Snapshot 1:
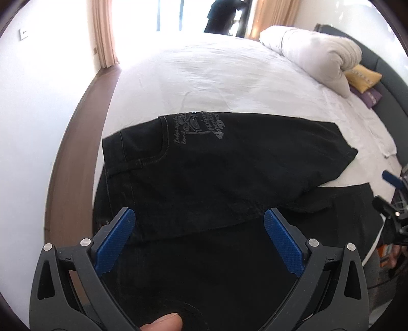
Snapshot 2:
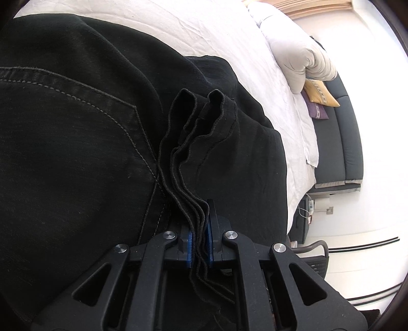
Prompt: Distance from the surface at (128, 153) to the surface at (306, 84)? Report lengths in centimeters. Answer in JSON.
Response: {"estimate_cm": 180.1}

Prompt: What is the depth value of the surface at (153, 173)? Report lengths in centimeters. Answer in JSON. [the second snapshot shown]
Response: {"estimate_cm": 9.8}

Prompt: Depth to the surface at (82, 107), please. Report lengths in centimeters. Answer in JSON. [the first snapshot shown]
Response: {"estimate_cm": 151.8}

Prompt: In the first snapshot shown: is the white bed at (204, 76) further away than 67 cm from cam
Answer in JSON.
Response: {"estimate": false}

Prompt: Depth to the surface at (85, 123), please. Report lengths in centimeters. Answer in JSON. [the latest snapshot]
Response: {"estimate_cm": 6.5}

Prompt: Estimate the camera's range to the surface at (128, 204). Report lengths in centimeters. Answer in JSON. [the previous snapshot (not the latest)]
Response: {"estimate_cm": 20.3}

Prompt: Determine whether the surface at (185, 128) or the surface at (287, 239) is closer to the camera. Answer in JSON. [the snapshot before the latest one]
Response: {"estimate": "surface at (287, 239)"}

